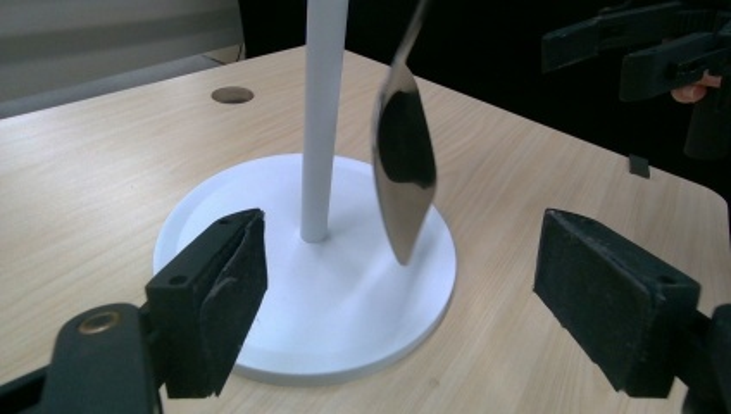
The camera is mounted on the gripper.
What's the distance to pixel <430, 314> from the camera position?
Approximately 23.3 cm.
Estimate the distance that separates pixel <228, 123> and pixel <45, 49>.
Looks like 128.2 cm.
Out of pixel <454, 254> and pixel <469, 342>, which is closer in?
Pixel <469, 342> is nearer.
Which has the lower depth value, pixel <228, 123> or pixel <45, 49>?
Going with pixel <228, 123>.
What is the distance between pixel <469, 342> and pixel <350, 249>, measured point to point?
Approximately 9.9 cm.
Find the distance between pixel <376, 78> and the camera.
The depth is 54.5 cm.
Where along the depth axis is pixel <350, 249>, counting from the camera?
Somewhere near 26.7 cm.
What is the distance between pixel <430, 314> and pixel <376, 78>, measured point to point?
Around 40.3 cm, point to point.
